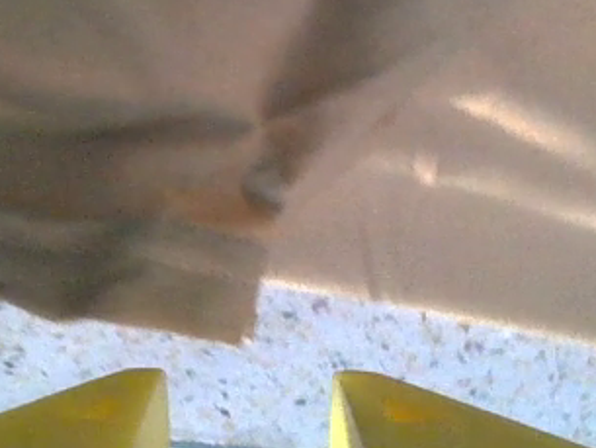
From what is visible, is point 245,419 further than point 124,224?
Yes

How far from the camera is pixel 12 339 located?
170mm

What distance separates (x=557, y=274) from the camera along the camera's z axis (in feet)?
0.632

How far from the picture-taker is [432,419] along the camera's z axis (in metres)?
0.080

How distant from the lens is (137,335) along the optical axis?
177 mm

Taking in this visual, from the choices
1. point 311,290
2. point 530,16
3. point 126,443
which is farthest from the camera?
point 311,290

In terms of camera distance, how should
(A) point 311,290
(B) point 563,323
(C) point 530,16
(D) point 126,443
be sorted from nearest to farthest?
(D) point 126,443 < (C) point 530,16 < (A) point 311,290 < (B) point 563,323

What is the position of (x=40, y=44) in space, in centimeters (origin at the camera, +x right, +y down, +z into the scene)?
(-4.4, -3.0, 12.3)

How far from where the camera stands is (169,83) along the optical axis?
13.3 centimetres

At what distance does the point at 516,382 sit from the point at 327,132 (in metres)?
0.110

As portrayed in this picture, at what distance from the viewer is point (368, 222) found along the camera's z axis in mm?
167

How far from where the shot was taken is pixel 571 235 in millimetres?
184

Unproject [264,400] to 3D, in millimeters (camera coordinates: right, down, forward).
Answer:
(-9, 45, 204)

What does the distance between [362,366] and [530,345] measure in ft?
0.150

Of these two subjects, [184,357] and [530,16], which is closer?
[530,16]

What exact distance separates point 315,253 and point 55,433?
10.1cm

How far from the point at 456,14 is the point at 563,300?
0.093 meters

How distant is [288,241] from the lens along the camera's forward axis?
167mm

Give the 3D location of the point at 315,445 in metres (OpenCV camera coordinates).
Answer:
(0.004, 0.061, 0.222)

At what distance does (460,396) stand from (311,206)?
0.289ft

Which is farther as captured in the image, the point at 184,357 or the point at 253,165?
the point at 184,357

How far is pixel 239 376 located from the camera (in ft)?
0.640

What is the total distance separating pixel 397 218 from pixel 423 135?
0.072ft
